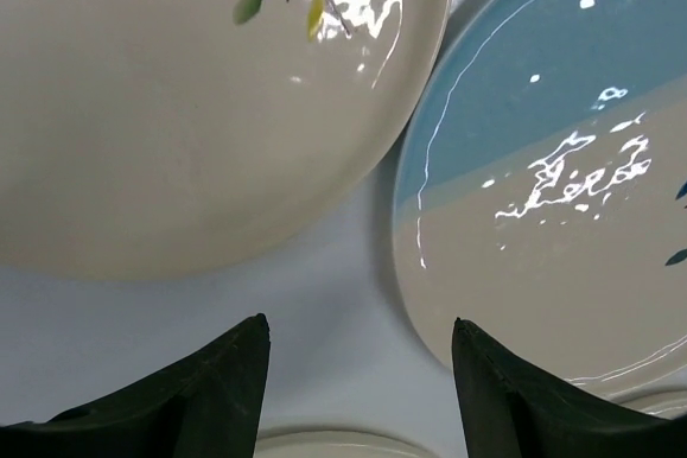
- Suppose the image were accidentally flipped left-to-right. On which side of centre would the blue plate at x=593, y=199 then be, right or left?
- left
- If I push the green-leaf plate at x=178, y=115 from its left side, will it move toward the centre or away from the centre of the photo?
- toward the centre
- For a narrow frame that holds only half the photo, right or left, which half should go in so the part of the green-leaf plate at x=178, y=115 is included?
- left
